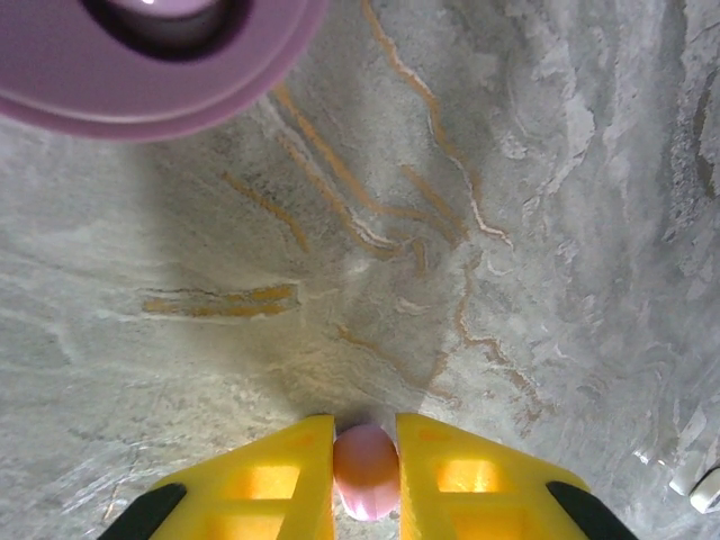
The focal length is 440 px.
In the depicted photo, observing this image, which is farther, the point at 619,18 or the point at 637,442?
the point at 637,442

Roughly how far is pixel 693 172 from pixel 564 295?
0.046m

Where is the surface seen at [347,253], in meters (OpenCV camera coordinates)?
(-0.002, -0.003, 0.076)

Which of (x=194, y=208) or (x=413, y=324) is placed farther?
(x=413, y=324)

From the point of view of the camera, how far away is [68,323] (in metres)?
0.061

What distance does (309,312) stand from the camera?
0.078 metres

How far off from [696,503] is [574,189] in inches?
10.95

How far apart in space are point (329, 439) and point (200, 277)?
3.7cm

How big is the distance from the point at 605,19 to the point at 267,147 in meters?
0.065

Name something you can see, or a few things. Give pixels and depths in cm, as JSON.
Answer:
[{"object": "marbled tabletop", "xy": [506, 225], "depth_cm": 9.0}, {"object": "pink earbud", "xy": [366, 470], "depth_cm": 8.8}]

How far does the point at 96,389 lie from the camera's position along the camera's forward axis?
67 mm

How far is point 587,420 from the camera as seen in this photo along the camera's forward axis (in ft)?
0.495

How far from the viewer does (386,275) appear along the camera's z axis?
0.082 metres

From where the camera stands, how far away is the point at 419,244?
8.2 centimetres

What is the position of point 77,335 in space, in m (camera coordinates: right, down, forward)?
(-0.041, 0.009, 0.062)

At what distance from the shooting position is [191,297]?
6.7cm

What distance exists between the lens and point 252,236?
67 mm
